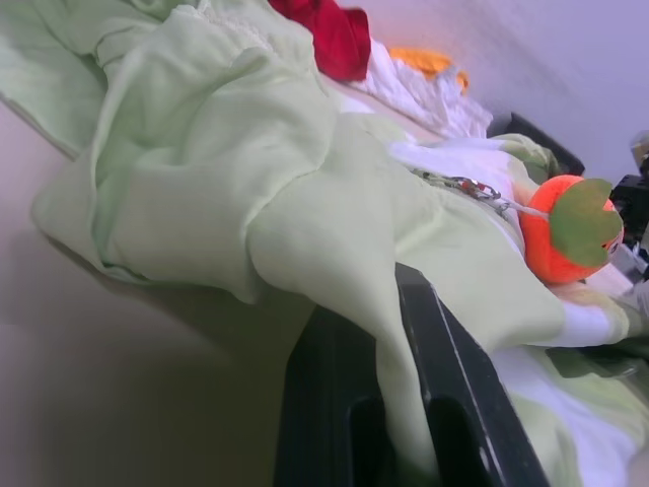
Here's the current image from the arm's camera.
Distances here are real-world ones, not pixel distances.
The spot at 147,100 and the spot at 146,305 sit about 2.4 inches from each other.
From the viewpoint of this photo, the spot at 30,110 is 6.0 inches away.
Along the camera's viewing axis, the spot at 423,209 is 5.3 inches out.
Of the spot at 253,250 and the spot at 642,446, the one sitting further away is the spot at 642,446.
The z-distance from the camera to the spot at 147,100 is 4.7 inches.
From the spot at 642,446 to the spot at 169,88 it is 10.0 inches.
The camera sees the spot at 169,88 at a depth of 4.8 inches.
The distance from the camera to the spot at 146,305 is 4.3 inches.
